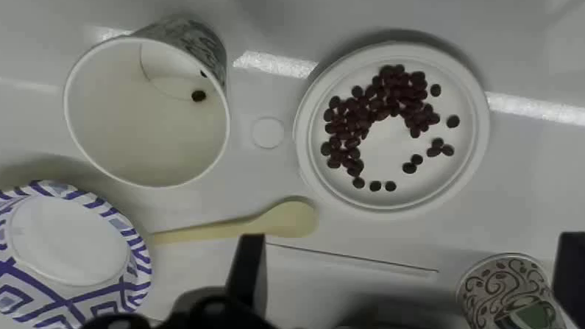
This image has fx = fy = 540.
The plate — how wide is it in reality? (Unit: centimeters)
15.1 cm.

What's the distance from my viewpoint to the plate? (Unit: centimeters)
41.7 cm.

